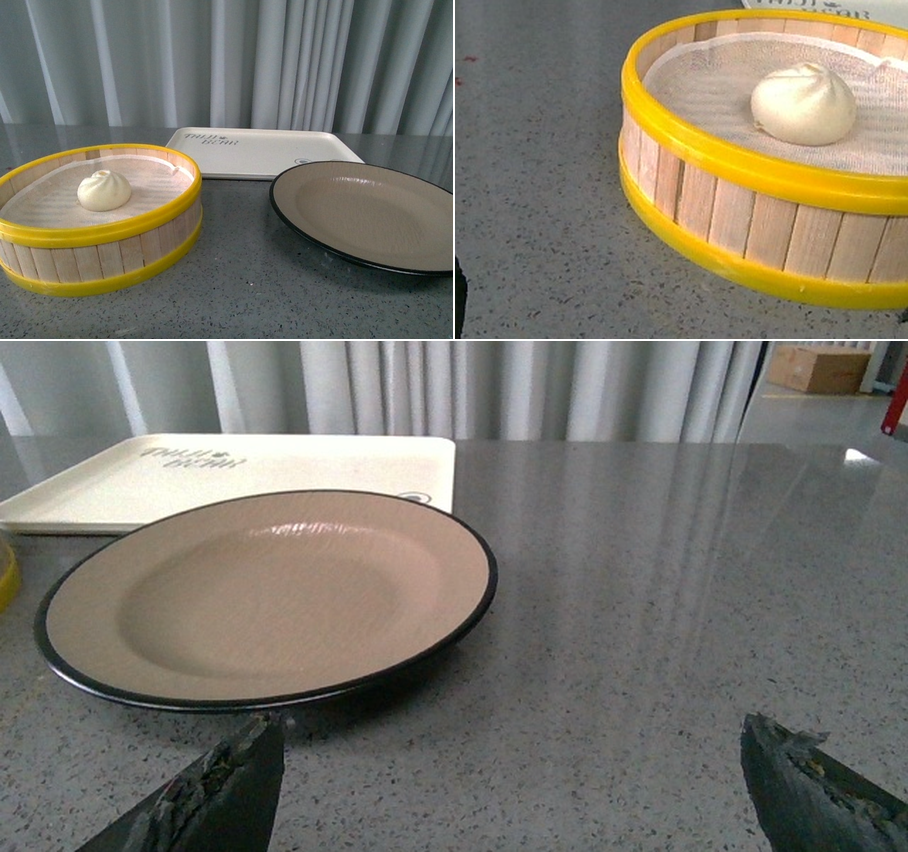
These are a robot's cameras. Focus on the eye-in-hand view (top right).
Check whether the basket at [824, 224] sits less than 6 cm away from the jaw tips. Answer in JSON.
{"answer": false}

